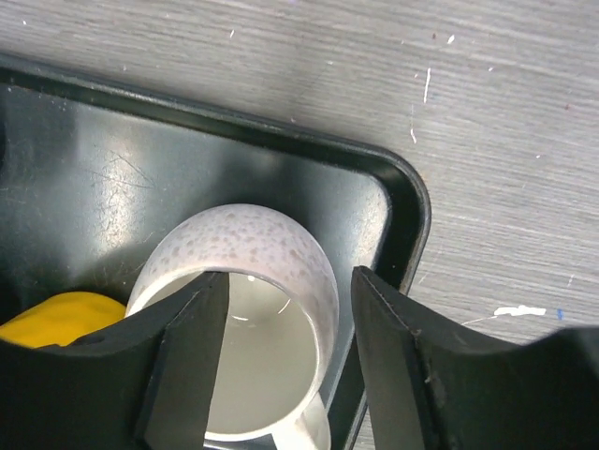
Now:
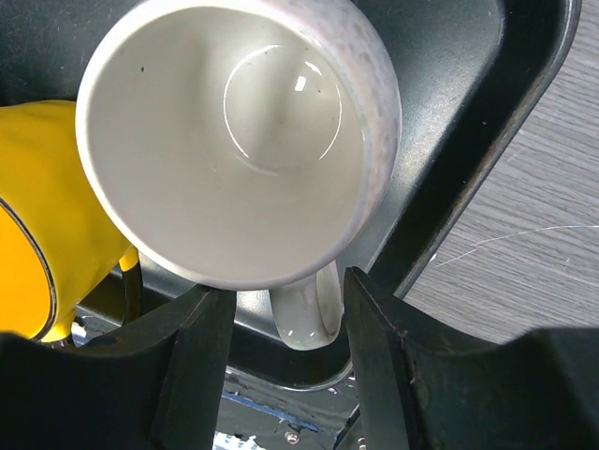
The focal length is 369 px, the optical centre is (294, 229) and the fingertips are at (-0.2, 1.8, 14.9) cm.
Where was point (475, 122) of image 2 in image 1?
[388, 265]
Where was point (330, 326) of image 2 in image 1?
[323, 445]
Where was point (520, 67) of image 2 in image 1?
[406, 231]
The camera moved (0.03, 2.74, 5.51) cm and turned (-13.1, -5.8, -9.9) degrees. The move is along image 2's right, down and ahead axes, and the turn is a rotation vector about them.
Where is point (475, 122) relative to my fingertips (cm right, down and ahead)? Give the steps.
Match in image 1: (388, 265)
Lens distortion: small
With the camera's turn undone = (388, 265) rotated by (13.1, 5.8, 9.9) degrees = (428, 200)
Shift in y = 200 - 122 = 78 px
Pixels from centre = 200 - 229 = -29 px
Depth = (focal length * move down - pixels from centre * move ahead) / shift = (369 * 2.74 - (-29) * 5.51) / 78 = (1011.06 - (-159.79)) / 78 = 1170.85 / 78 = 15.0 cm
Right of the camera ~ 7.5 cm
Down from the camera ~ -4.4 cm
From the fingertips = (right, down, depth) - fingertips = (7.5, -4.4, 15.0) - (-0.2, 1.8, 14.9) = (7.7, -6.2, 0.1) cm
Would closing now pinch that exact spot? no
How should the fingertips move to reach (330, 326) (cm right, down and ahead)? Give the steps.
Match in image 1: (323, 445)
Lens distortion: too large to triangulate
Depth ~ 13.3 cm
Right of the camera = (x - centre x) * depth / focal length = (330 - 294) * 13.3 / 369 = 1.3 cm
Down from the camera = (y - centre y) * depth / focal length = (326 - 229) * 13.3 / 369 = 3.5 cm
From the fingertips = (right, down, depth) - fingertips = (1.3, 3.5, 13.3) - (-0.2, 1.8, 14.9) = (1.5, 1.7, -1.6) cm
Would closing now pinch that exact spot? yes
